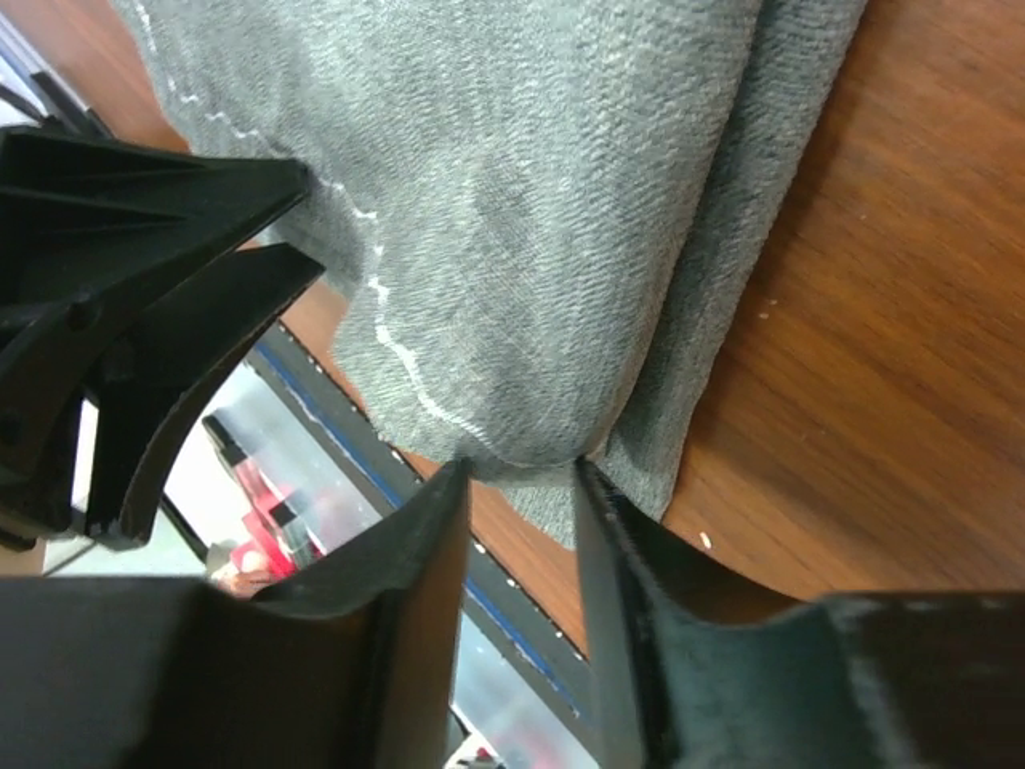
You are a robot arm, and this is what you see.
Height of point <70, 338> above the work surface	3.5 inches
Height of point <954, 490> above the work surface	0.0 inches
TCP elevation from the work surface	1.2 inches
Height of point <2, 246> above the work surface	3.5 inches
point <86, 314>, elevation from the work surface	3.3 inches
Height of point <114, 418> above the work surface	3.7 inches
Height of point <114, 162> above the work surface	2.0 inches
